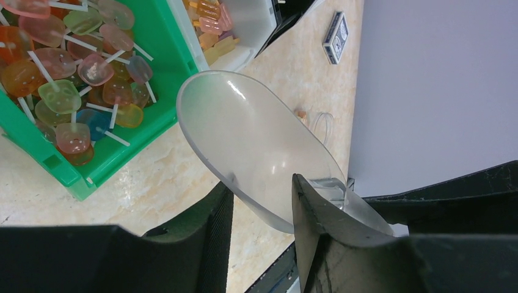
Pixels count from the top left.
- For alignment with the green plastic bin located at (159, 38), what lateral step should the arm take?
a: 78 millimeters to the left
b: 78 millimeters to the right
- a
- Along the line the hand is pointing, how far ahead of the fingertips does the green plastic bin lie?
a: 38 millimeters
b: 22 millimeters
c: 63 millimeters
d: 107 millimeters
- d
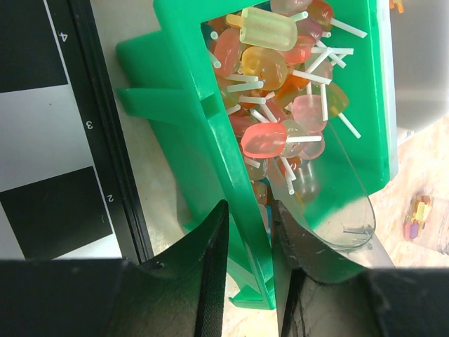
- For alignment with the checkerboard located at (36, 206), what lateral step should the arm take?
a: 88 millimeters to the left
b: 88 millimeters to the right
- a
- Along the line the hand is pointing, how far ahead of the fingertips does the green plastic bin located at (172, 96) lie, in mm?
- 8 millimeters.
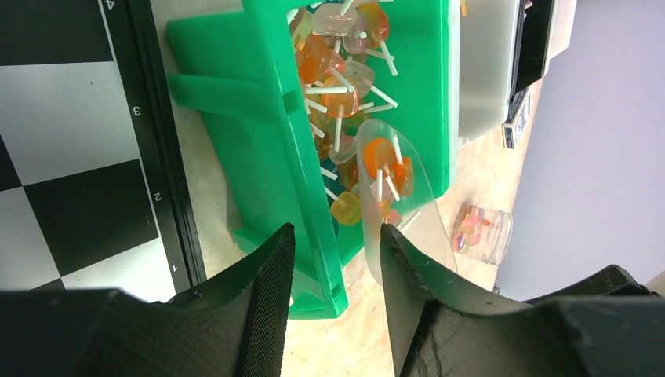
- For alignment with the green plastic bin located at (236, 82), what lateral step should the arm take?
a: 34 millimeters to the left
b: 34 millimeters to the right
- a
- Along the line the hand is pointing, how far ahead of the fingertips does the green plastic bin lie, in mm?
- 18 millimeters.
